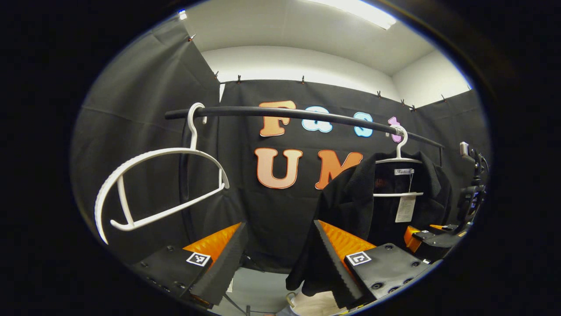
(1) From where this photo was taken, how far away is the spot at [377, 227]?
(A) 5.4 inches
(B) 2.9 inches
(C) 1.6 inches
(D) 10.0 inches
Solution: (D) 10.0 inches
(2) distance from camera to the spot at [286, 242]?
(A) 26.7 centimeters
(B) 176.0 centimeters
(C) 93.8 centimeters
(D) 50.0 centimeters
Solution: (C) 93.8 centimeters
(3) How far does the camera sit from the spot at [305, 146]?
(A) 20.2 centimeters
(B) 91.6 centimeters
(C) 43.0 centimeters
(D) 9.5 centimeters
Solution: (B) 91.6 centimeters
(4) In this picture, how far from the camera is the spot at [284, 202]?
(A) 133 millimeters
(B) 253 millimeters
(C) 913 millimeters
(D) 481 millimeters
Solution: (C) 913 millimeters
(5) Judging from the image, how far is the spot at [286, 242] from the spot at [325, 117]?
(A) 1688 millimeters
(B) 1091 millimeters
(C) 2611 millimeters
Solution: (B) 1091 millimeters
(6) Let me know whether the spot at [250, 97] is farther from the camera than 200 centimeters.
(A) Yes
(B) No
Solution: (B) No
